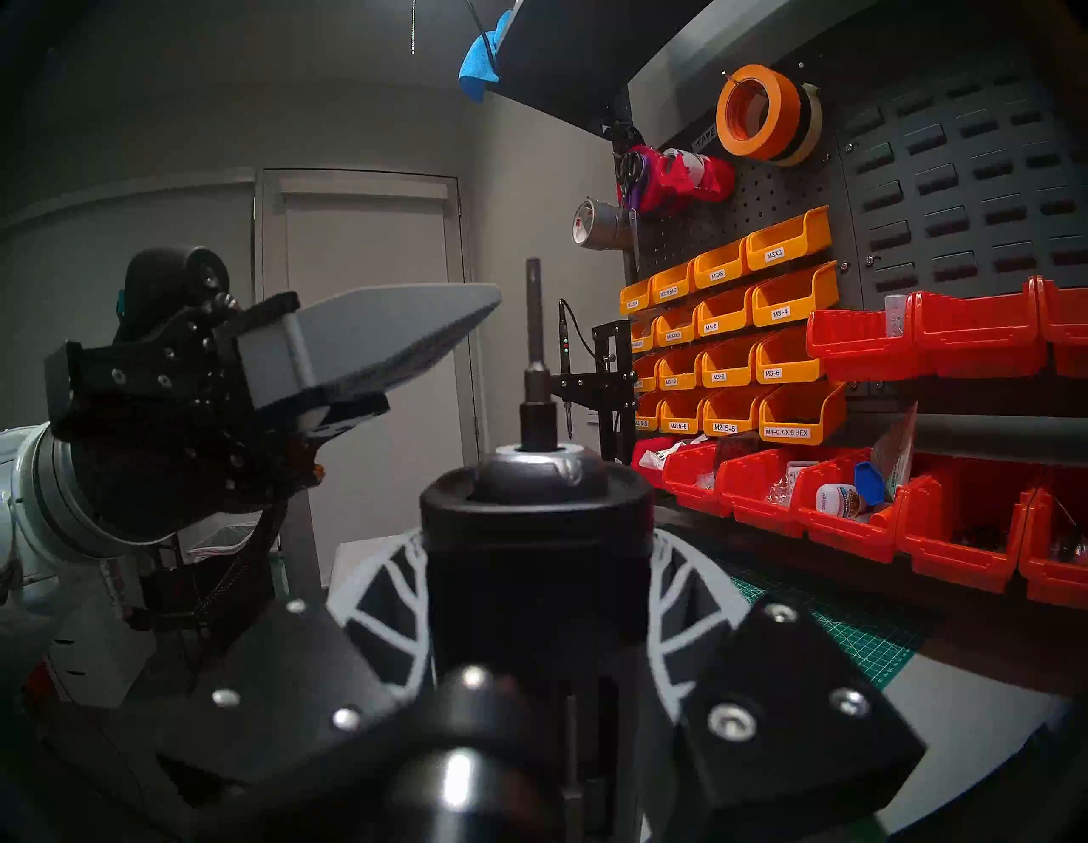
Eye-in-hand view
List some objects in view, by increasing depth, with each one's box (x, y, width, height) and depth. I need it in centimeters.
1. red plastic bin: [791, 449, 156, 114]; 31.3 cm
2. green cutting mat: [728, 569, 198, 120]; 31.4 cm
3. red plastic bin: [807, 293, 121, 88]; 34.6 cm
4. white plastic bottle: [815, 483, 49, 35]; 36.3 cm
5. orange tape roll: [717, 64, 84, 96]; 47.4 cm
6. red plastic bin: [715, 446, 141, 92]; 48.2 cm
7. orange plastic bin: [760, 379, 87, 66]; 51.6 cm
8. red plastic bin: [663, 441, 68, 76]; 57.5 cm
9. orange plastic bin: [695, 287, 60, 50]; 61.4 cm
10. red plastic bin: [631, 436, 49, 55]; 62.4 cm
11. blue cloth: [459, 10, 53, 93]; 69.3 cm
12. orange plastic bin: [657, 347, 46, 44]; 72.6 cm
13. white door: [259, 170, 219, 415]; 205.9 cm

